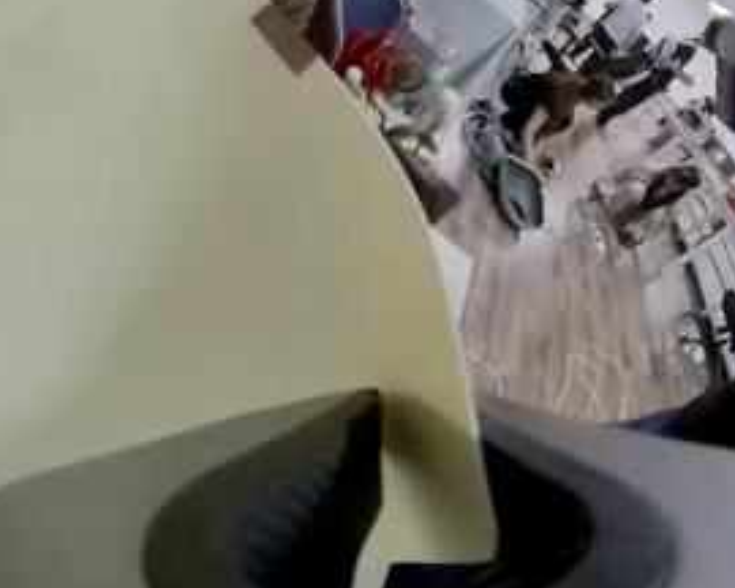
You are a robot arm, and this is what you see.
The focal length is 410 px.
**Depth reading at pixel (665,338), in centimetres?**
Approximately 238 cm.

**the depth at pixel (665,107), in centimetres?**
About 301 cm.

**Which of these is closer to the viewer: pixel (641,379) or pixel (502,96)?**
The closer one is pixel (641,379).

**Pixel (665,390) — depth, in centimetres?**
210 cm, roughly.

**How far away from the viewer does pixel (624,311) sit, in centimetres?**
I'd say 224 cm.

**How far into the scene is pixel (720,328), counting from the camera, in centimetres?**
257 cm from the camera.

